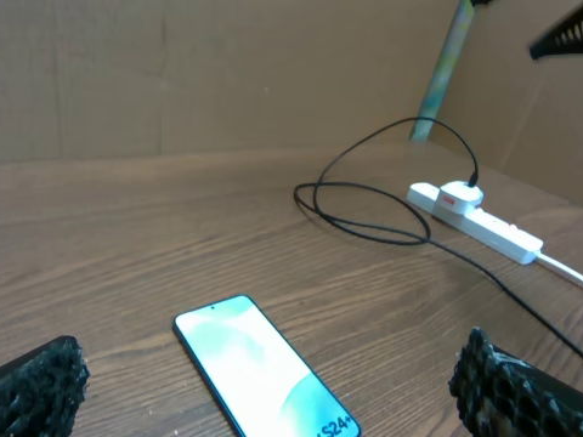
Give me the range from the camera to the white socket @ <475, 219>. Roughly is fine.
Its depth is about 59 cm.
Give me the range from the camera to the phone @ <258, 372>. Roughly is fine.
Its depth is about 30 cm.
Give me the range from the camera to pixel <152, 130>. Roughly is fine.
Its depth is about 62 cm.
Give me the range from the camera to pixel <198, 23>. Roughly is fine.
Its depth is about 59 cm.
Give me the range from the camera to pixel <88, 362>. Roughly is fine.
Its depth is about 28 cm.
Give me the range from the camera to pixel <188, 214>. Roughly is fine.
Its depth is about 49 cm.
